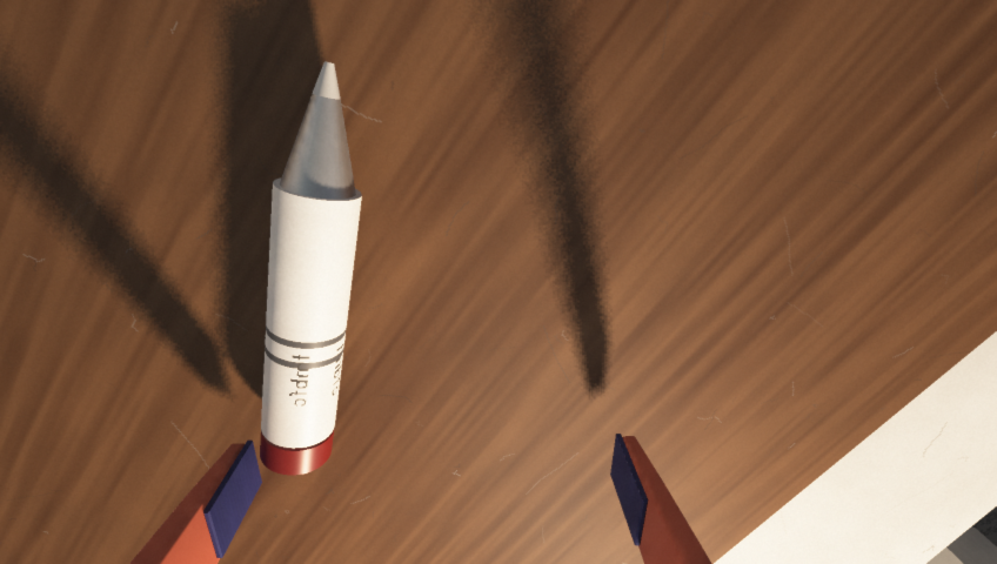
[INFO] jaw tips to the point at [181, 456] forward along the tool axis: 0.01 m
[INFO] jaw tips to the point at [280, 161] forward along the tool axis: 0.01 m
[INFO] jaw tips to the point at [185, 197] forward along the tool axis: 0.01 m
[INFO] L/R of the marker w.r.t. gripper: left
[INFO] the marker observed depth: 0.10 m
